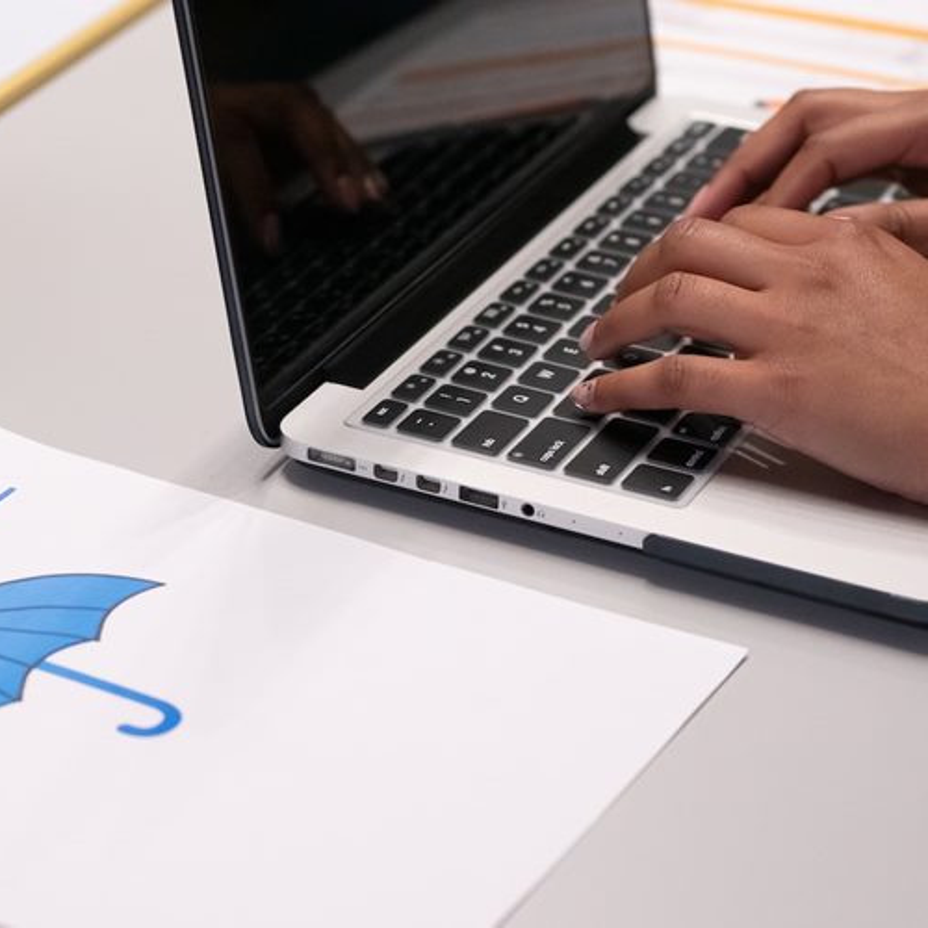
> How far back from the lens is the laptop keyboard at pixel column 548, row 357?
The distance from the camera to the laptop keyboard at pixel column 548, row 357 is 97.6 cm.
